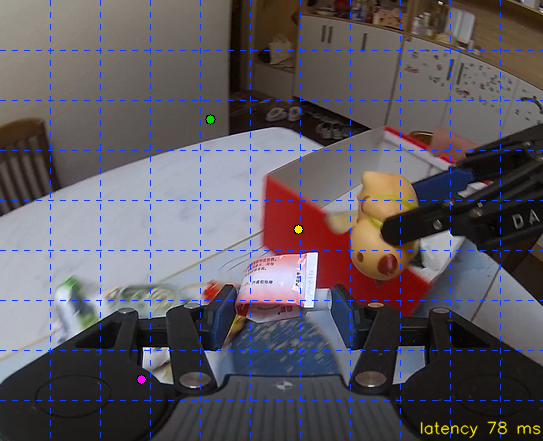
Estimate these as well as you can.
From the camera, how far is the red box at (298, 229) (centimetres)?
It's 32.5 centimetres away.
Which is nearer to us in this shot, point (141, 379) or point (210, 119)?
Point (141, 379) is nearer.
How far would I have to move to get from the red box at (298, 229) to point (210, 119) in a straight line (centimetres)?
Straight line: 119.8 centimetres.
